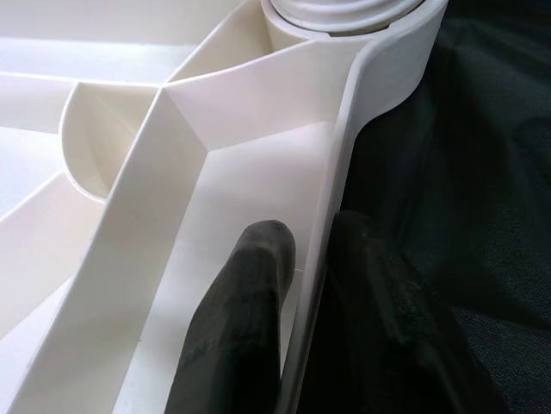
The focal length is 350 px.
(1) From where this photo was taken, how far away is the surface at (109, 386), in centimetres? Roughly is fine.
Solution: roughly 12 cm
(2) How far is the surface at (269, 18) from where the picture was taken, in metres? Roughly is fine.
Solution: roughly 0.12 m
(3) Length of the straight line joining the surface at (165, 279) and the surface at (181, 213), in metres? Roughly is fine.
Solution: roughly 0.03 m
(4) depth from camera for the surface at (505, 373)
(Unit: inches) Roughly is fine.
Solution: roughly 3 in
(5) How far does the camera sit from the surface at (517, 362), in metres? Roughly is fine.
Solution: roughly 0.09 m
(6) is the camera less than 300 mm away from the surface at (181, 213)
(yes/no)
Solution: yes
